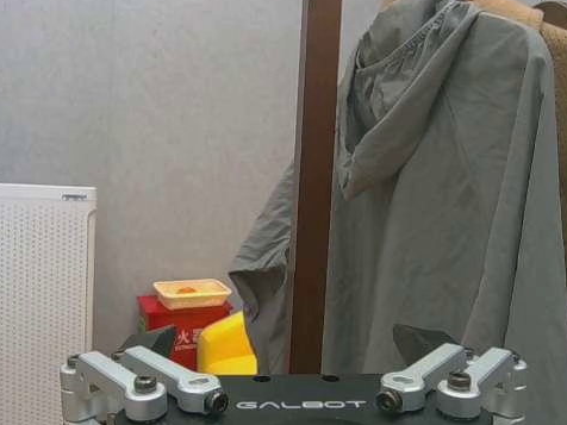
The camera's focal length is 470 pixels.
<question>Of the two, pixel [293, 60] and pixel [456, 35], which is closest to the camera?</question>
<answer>pixel [456, 35]</answer>
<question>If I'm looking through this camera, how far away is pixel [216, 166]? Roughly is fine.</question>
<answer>approx. 2.0 meters</answer>
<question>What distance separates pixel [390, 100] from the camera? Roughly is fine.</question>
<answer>approx. 0.5 meters</answer>
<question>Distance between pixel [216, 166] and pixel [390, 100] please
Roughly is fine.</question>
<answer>approx. 1.5 meters</answer>
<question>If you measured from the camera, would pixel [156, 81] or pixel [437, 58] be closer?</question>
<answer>pixel [437, 58]</answer>
